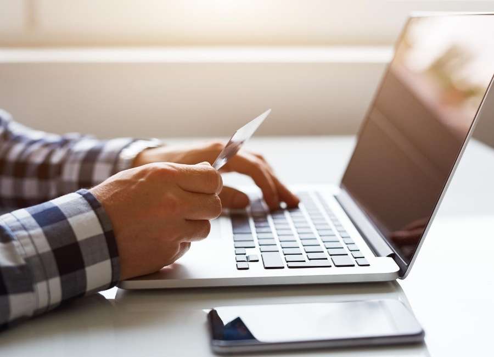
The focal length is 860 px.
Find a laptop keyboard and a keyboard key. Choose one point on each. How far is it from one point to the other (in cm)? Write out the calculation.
Laptop keyboard: at (293, 237), depth ≈ 69.3 cm
Keyboard key: at (309, 264), depth ≈ 63.7 cm
Gap in the image plane ≈ 1.9 cm
Depth gap = 69.3 - 63.7 = 5.6 cm
Total distance = sqrt(gap in the image plane^2 + depth gap^2) = sqrt(1.9^2 + 5.6^2) = 5.9 cm
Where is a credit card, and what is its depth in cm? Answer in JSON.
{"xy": [239, 140], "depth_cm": 68.6}
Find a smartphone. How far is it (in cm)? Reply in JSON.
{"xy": [311, 325], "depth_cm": 57.0}
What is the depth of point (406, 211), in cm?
69.1
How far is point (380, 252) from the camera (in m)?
0.665
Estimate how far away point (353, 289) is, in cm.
62.8
